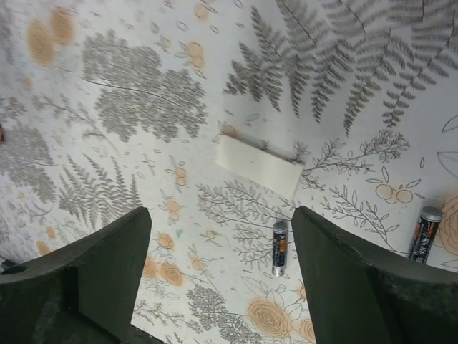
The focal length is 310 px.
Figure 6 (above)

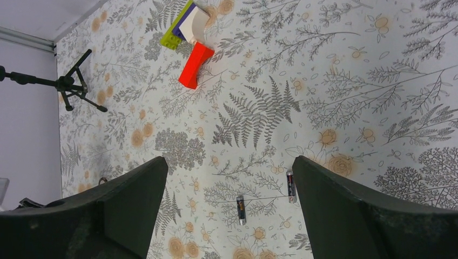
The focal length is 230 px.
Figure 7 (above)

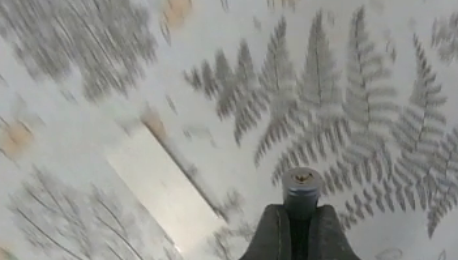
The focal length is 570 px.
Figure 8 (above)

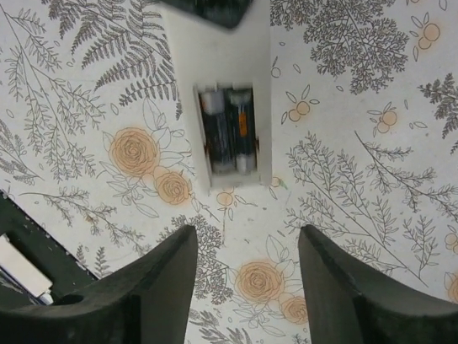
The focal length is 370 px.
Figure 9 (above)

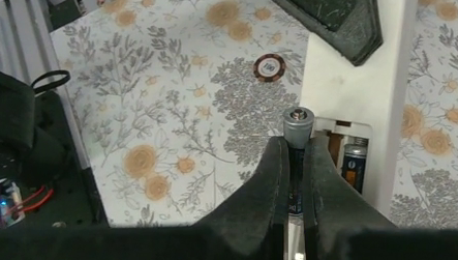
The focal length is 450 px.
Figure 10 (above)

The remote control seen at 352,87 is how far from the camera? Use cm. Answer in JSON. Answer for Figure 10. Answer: {"answer_cm": 15.2}
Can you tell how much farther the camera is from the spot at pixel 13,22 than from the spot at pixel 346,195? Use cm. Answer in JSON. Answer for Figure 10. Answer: {"answer_cm": 60.4}
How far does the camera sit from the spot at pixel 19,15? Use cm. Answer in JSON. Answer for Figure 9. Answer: {"answer_cm": 28.1}
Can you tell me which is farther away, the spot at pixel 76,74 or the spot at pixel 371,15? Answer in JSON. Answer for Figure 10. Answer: {"answer": "spot at pixel 76,74"}
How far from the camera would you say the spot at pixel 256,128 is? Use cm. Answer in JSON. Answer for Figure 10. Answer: {"answer_cm": 51.6}
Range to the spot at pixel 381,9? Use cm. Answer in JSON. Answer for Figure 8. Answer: {"answer_cm": 26.3}
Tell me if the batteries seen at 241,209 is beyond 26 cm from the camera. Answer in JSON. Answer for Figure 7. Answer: {"answer": true}
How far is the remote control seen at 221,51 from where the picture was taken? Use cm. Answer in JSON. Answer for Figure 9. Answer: {"answer_cm": 12.6}
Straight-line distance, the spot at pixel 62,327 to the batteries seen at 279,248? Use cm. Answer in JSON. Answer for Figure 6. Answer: {"answer_cm": 17.1}
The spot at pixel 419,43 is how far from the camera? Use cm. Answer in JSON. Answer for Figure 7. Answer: {"answer_cm": 25.1}
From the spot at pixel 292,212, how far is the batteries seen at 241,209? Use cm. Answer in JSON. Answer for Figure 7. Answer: {"answer_cm": 7.9}
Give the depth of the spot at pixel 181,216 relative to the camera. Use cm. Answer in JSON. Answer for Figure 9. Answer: {"answer_cm": 29.9}
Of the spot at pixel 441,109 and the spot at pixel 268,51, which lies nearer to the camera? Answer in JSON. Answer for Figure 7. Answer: {"answer": "spot at pixel 441,109"}
